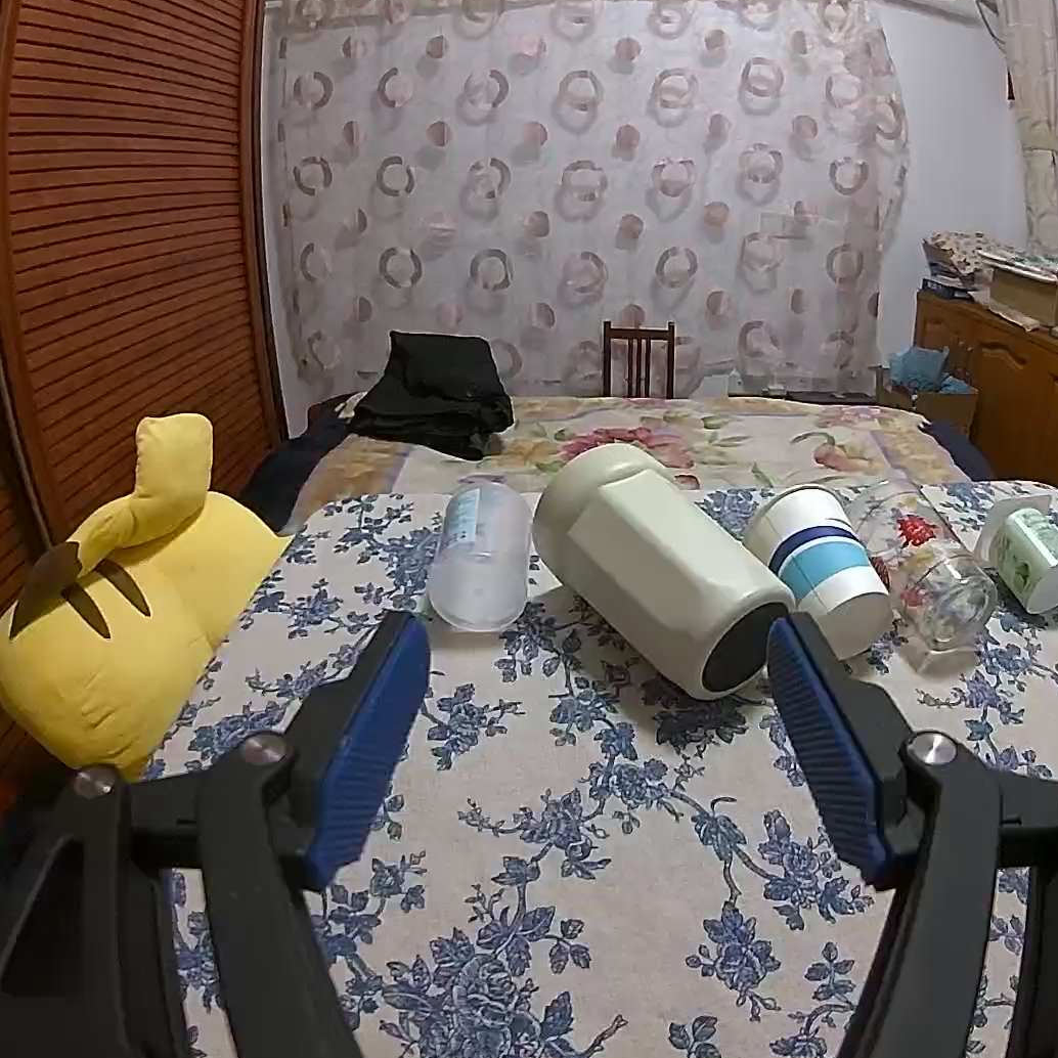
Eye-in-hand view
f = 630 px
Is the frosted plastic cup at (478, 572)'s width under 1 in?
No.
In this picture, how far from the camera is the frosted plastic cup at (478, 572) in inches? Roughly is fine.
Approximately 13 in.
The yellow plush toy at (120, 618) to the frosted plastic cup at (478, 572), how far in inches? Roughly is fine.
Close to 16 in.
